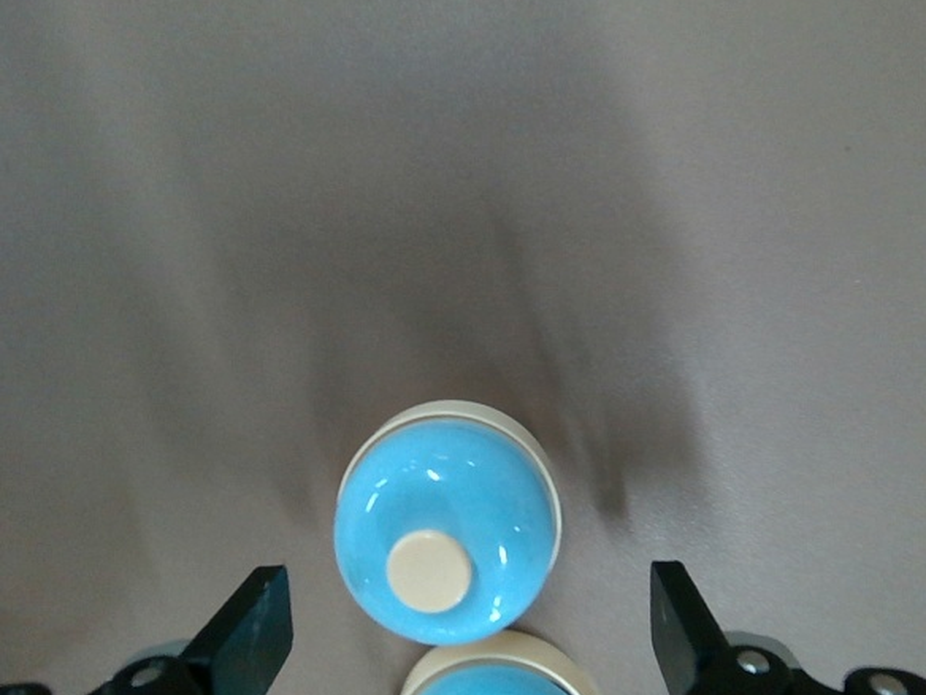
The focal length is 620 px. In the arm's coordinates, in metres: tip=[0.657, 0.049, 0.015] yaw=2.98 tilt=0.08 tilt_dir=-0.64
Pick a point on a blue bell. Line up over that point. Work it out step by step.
Blue bell: at (447, 524)
Going straight down, the gripper lands at: (470, 573)
Offset right in the picture ≈ -0.002 m
Offset up in the picture ≈ 0.021 m
Picture right, in the arm's axes = (cos(yaw), sin(yaw)) = (cos(2.98), sin(2.98)) = (-0.987, 0.161)
Picture up, in the arm's axes = (-sin(yaw), cos(yaw)) = (-0.161, -0.987)
Move = offset right × picture right + offset up × picture up = -0.002 × (-0.987, 0.161) + 0.021 × (-0.161, -0.987) = (-0.001, -0.021) m
Target = tip + move = (0.657, 0.049) + (-0.001, -0.021) = (0.656, 0.028) m
Distance to move = √((-0.001)² + (-0.021)²) = 0.021 m
Lined up before moving (within 0.02 m)? 0.021 ≥ 0.02, so no
